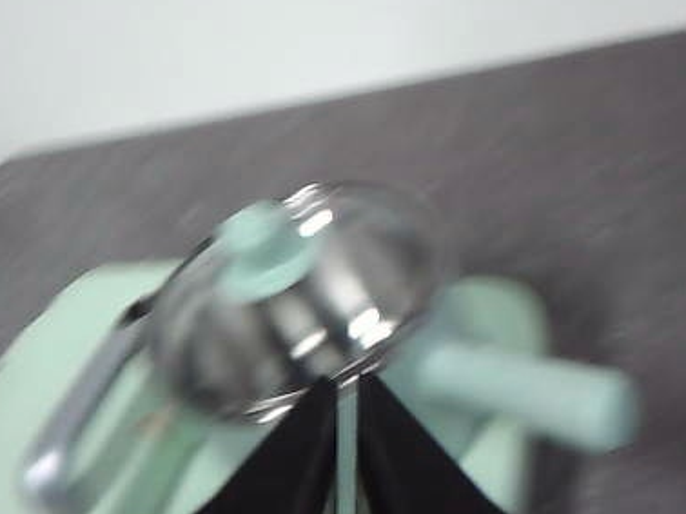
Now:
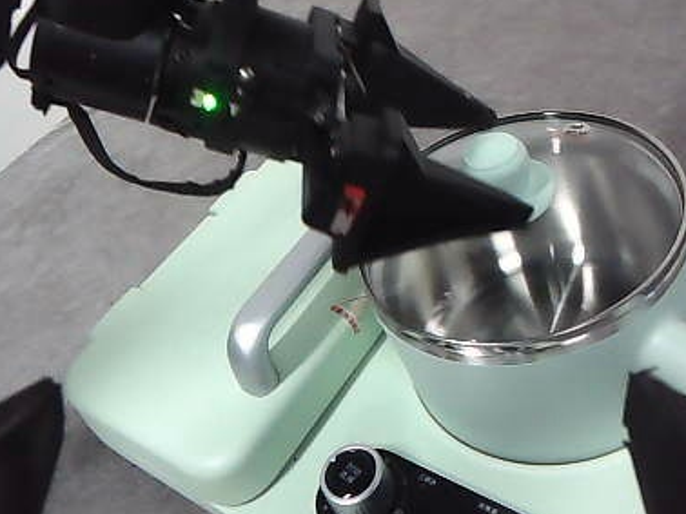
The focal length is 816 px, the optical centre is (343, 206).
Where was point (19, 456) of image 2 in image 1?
on the gripper
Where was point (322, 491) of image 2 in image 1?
out of view
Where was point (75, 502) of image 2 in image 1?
out of view
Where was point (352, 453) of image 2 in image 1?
out of view
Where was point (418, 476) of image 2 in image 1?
out of view
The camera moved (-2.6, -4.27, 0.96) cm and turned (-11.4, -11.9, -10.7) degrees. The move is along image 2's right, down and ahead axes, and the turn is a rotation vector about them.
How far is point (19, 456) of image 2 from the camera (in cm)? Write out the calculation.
Match in image 1: it moves with the camera, so can't triangulate
Depth ~ 10.7 cm
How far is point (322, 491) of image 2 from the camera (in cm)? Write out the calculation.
Match in image 1: out of view, so can't triangulate
Depth ~ 40.0 cm
